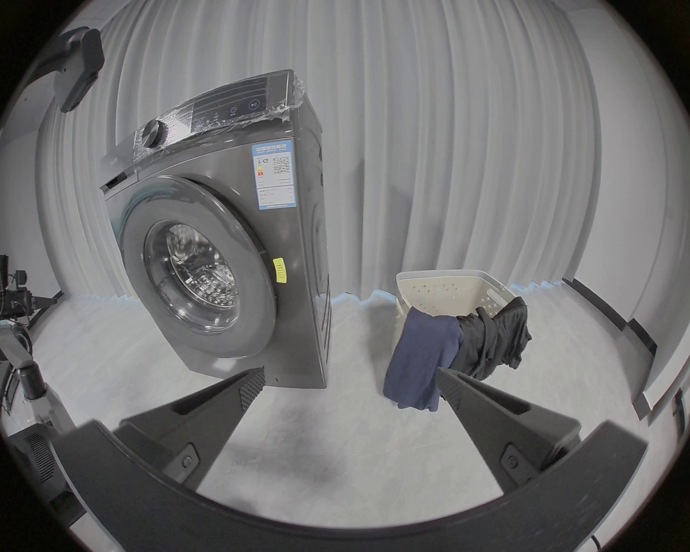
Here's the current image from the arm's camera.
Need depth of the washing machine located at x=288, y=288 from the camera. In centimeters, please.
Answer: 38 centimeters.
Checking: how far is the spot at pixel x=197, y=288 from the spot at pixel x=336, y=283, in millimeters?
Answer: About 691 millimeters, straight-line.
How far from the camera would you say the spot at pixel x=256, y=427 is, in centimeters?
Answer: The spot at pixel x=256, y=427 sits about 46 centimeters away.
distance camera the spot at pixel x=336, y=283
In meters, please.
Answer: 1.04 meters, roughly.
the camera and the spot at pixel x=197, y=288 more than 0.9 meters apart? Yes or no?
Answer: No.
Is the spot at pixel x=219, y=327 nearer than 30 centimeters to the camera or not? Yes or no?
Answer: No.
